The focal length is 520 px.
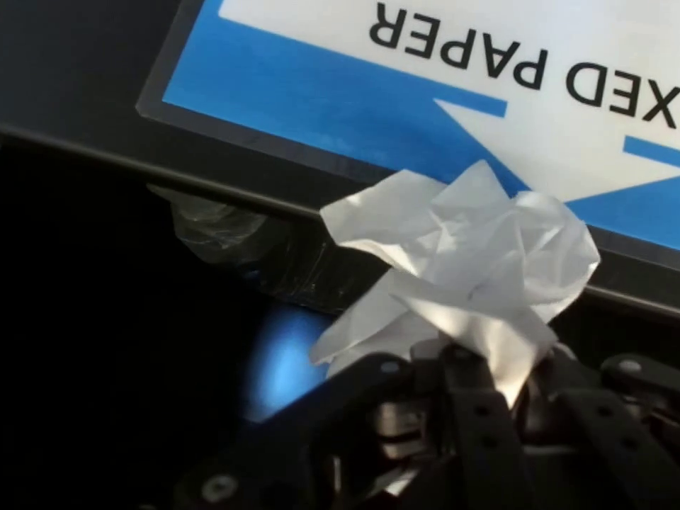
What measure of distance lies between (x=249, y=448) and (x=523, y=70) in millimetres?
167

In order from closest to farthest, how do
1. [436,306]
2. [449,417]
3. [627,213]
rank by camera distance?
[449,417] → [436,306] → [627,213]

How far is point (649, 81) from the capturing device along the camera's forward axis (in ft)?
0.634

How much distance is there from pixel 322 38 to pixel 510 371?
13.8 centimetres

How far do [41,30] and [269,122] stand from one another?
0.087 metres

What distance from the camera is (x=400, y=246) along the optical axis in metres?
0.152

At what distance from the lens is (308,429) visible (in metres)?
0.098

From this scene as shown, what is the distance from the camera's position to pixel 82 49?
7.50 inches

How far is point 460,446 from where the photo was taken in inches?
3.34

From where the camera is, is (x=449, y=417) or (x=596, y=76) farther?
(x=596, y=76)

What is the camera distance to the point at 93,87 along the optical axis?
0.615ft

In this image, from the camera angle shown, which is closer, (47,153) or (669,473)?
(669,473)

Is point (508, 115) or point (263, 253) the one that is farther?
point (263, 253)

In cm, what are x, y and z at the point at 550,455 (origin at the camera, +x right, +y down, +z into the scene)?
(3.8, 3.6, 9.1)

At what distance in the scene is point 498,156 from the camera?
0.184 meters

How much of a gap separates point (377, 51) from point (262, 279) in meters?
0.348

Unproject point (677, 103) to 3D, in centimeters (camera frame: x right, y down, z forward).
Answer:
(13.0, -5.9, 19.1)

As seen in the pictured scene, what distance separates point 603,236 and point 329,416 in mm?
128

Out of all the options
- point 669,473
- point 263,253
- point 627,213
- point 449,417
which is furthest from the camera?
point 263,253

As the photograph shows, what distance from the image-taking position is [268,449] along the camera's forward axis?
9.3 cm

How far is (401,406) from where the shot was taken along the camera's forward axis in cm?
11.6

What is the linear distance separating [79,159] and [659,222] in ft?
0.678

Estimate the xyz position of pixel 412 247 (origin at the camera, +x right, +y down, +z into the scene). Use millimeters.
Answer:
(21, -2, 150)
